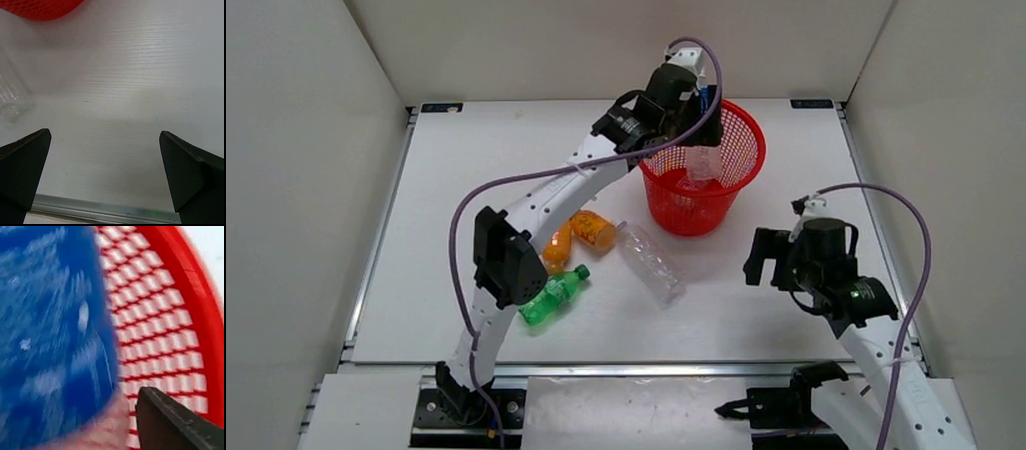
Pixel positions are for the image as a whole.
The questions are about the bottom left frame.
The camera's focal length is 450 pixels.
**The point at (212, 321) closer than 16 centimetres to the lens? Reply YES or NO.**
NO.

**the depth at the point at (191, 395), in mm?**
263 millimetres.

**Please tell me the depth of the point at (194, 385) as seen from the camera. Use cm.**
26 centimetres.

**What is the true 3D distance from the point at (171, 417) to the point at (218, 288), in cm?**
43 centimetres.

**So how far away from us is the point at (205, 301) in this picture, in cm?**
25 centimetres.

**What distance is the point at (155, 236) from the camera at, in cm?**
26 centimetres.

